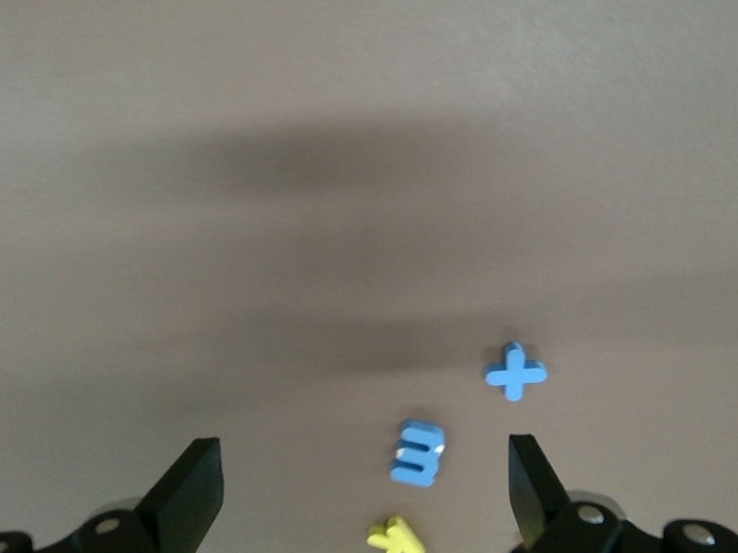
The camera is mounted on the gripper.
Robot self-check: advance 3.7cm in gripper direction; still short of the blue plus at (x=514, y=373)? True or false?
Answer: true
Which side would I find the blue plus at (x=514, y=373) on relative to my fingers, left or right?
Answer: right
